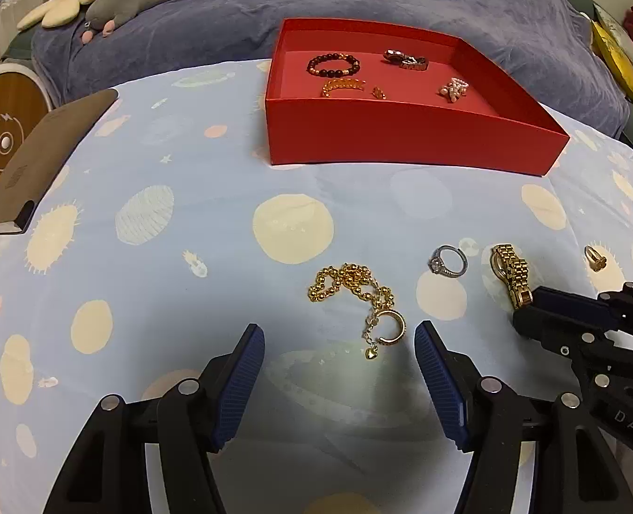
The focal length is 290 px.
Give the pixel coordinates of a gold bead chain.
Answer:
(352, 286)

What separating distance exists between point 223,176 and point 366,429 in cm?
17.0

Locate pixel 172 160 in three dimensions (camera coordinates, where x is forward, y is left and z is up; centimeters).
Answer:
(19.2, 11.1, 7.2)

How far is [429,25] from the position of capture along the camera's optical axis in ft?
1.747

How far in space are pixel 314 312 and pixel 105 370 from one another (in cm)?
11.9

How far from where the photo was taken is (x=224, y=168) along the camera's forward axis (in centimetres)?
18.6

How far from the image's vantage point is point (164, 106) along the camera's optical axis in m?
0.238

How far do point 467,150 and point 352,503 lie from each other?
224 mm

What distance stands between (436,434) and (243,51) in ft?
2.700

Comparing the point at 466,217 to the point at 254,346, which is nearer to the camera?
the point at 254,346

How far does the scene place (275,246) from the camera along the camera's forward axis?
15.6 centimetres

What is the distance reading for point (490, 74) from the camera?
0.240 metres

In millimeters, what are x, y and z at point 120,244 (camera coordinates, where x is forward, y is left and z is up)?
(155, 126, 8)

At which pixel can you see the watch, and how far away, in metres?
(510, 273), 0.144 metres

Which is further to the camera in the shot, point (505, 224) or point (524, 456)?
point (505, 224)

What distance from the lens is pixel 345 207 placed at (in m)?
0.170

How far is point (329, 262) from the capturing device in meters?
0.151

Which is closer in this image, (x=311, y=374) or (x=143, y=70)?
(x=311, y=374)

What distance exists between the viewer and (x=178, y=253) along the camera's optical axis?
0.152m
